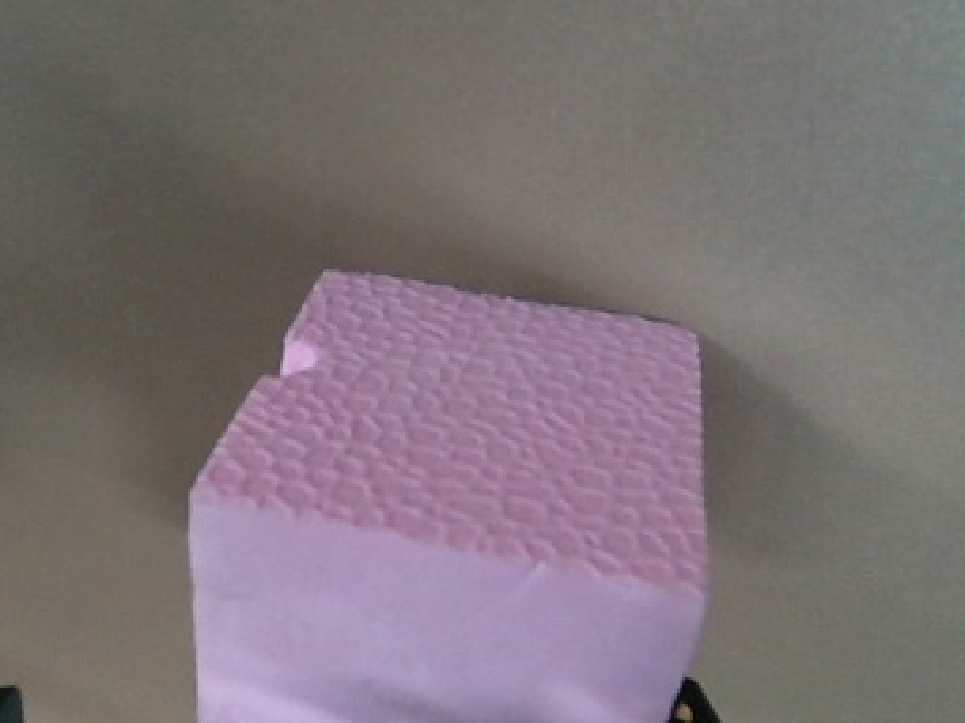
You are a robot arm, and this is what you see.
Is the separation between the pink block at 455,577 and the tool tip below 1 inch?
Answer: Nope.
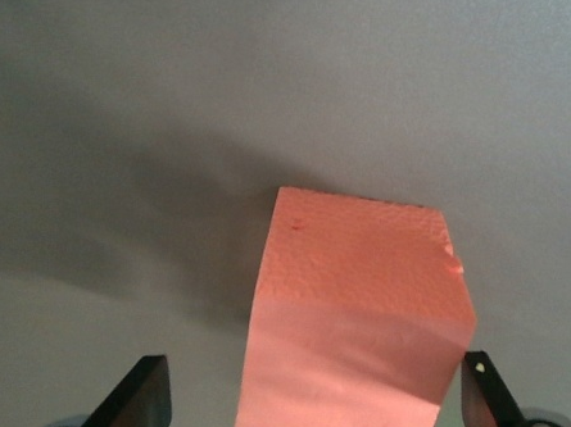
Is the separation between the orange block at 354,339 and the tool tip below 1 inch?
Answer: Nope.
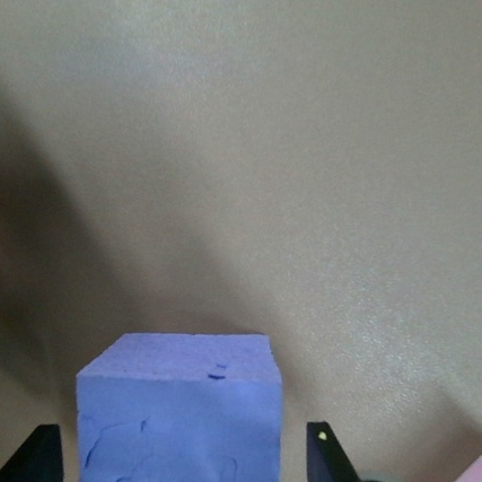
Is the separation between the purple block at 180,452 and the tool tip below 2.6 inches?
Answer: Yep.
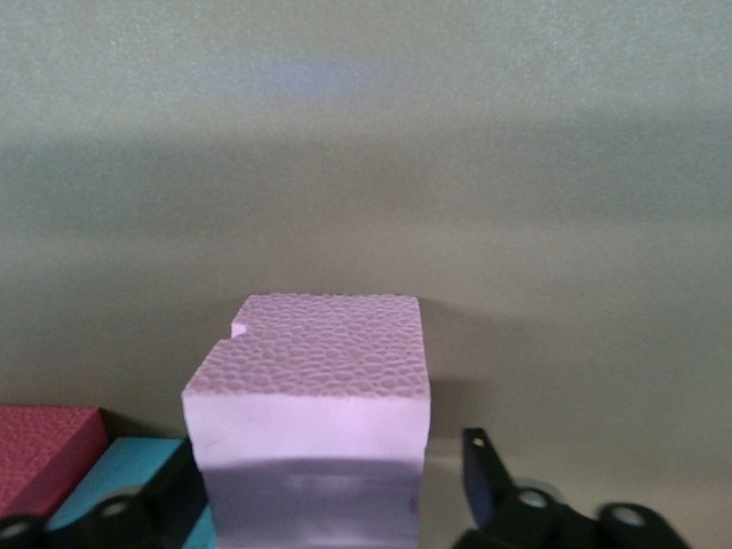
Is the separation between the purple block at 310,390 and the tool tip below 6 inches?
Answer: Yep.
